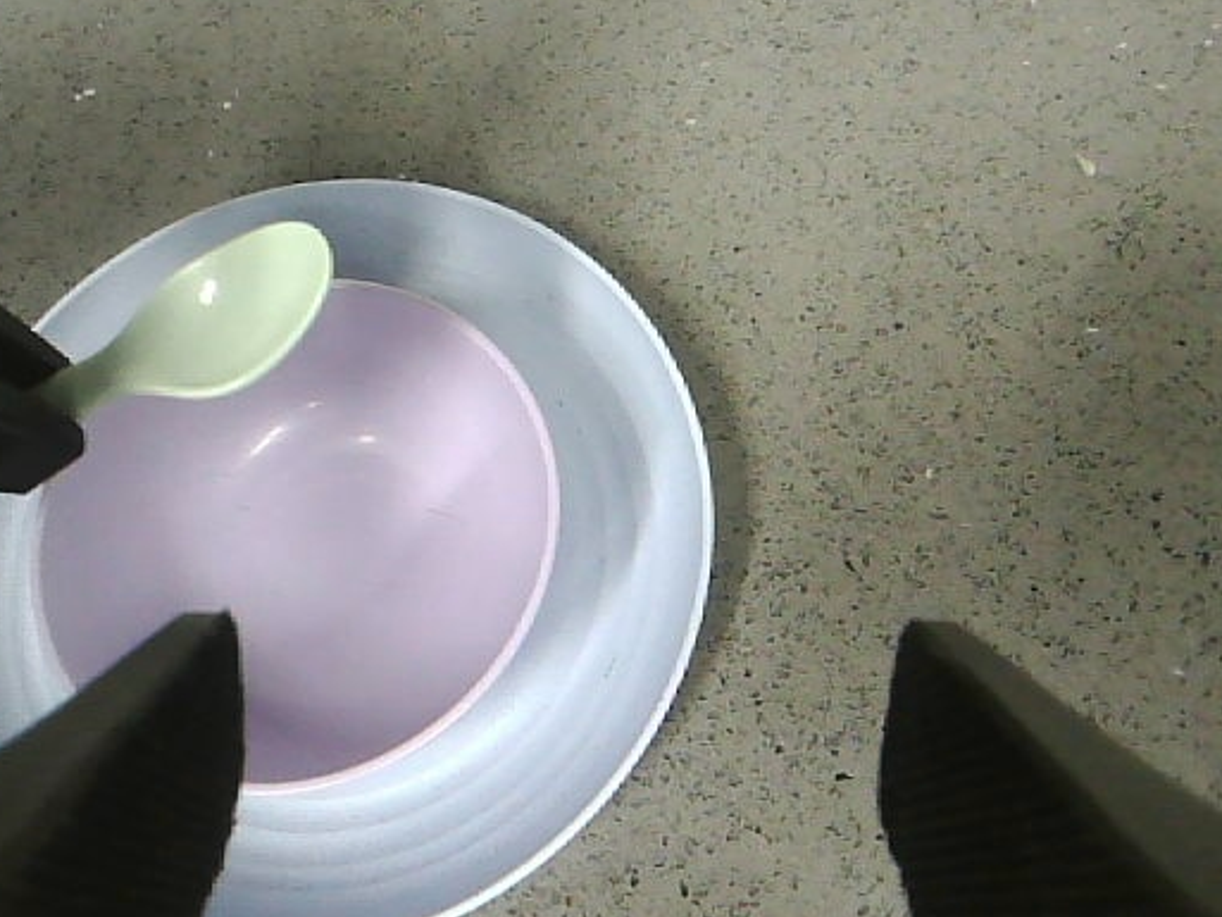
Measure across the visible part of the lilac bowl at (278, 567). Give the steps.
True span ≈ 13.2 cm
Edges: (73, 679), (544, 424)
Apparent span = √((544 - 73)² + (679 - 424)²) = 536 px
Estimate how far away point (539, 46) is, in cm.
43.5
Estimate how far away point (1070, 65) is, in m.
0.410
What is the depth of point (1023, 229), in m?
0.385
